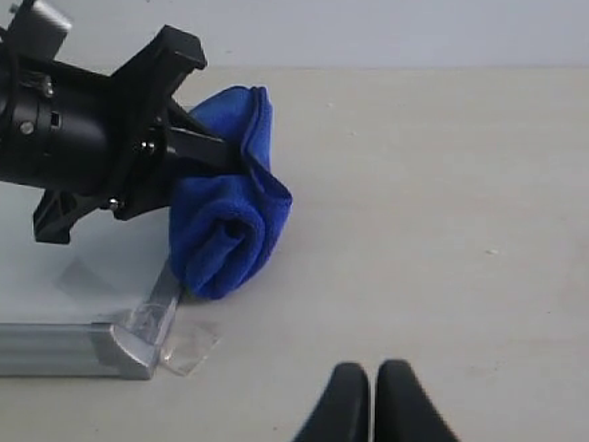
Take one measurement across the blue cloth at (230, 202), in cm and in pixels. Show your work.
Physical span ≈ 13.2 cm
Edges: (208, 297), (258, 87)
Span in pixels = √((258 - 208)² + (297 - 87)²) = 216 px
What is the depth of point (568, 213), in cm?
45.9
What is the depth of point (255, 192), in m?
0.374
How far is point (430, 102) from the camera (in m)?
0.612
